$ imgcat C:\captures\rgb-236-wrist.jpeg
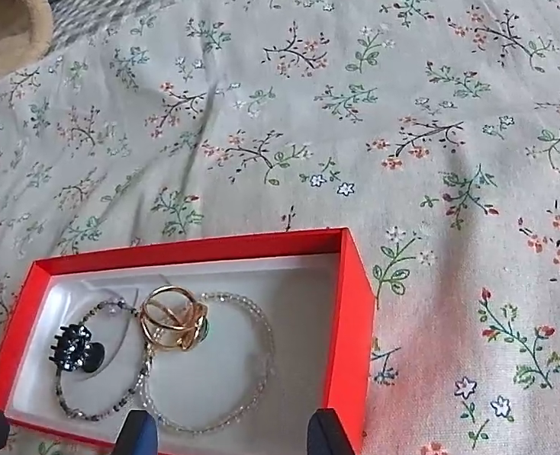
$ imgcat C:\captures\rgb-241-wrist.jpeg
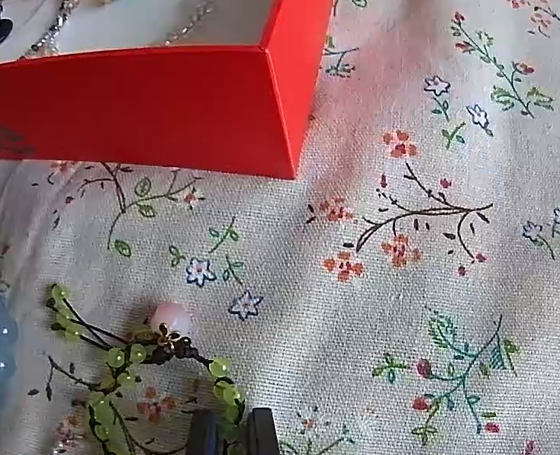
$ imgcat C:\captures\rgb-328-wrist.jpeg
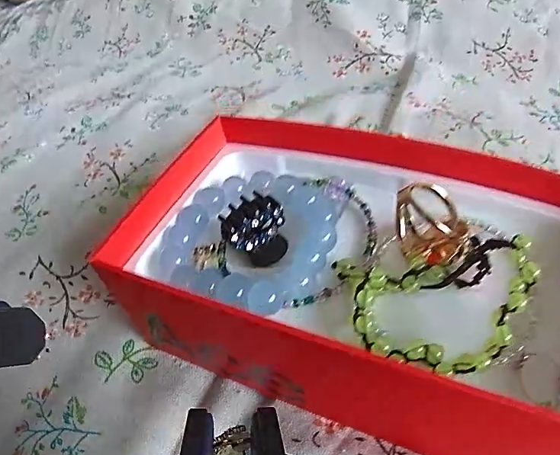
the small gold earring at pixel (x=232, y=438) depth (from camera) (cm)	15.9
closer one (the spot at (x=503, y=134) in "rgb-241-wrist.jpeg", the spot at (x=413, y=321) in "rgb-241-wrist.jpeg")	spot at (x=413, y=321) in "rgb-241-wrist.jpeg"
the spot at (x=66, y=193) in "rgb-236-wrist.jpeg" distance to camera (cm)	37.5
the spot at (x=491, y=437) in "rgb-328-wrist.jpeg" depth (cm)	11.0
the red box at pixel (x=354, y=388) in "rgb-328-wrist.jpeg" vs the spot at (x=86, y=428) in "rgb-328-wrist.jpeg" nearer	red box at pixel (x=354, y=388) in "rgb-328-wrist.jpeg"
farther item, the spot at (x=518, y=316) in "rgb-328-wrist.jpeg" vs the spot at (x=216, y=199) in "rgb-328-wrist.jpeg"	spot at (x=216, y=199) in "rgb-328-wrist.jpeg"
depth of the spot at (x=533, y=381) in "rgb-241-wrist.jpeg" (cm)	12.1
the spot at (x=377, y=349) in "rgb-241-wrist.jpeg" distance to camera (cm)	13.0
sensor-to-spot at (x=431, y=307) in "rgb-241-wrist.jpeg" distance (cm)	13.3
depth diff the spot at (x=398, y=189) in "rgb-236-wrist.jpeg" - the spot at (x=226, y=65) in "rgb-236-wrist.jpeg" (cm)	-13.5
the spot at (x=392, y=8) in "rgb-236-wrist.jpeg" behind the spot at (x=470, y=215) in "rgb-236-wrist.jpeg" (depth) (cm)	11.8
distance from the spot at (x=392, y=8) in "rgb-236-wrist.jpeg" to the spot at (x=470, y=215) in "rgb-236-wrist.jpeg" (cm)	20.7
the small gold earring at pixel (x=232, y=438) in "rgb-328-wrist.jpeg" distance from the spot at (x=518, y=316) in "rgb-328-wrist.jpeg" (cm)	10.9
